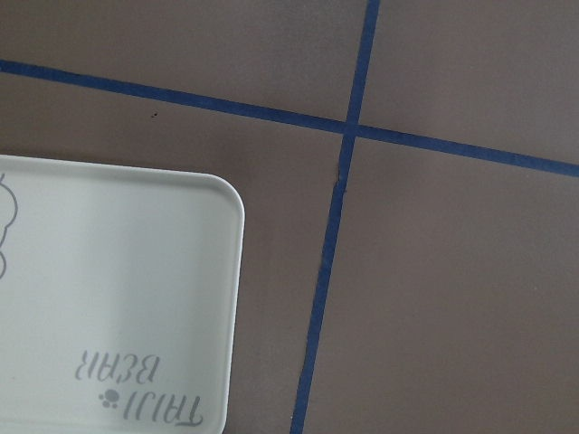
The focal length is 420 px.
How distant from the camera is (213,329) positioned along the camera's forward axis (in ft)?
1.120

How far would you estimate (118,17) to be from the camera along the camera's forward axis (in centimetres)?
34.1

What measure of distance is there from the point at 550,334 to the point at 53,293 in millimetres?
414

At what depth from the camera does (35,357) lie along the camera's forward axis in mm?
337

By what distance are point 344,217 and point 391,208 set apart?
0.040 meters

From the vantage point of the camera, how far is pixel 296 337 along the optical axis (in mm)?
345

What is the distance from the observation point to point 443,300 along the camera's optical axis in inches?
13.79

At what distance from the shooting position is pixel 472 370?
0.351 m

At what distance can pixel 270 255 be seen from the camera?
0.344 meters

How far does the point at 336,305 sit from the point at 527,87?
0.244 meters

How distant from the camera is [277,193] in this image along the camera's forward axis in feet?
1.131

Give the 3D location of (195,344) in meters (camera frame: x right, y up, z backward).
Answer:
(-0.077, -0.105, -0.341)

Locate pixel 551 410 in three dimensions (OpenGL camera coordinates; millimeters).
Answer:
(222, -166, -354)

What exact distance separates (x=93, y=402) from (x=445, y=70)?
0.399 meters

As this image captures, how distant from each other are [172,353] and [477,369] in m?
0.254

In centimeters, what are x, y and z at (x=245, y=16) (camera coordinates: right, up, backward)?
(-3.7, 16.4, -34.5)

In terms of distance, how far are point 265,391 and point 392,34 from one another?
0.314 metres

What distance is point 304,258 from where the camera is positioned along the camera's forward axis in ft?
1.133
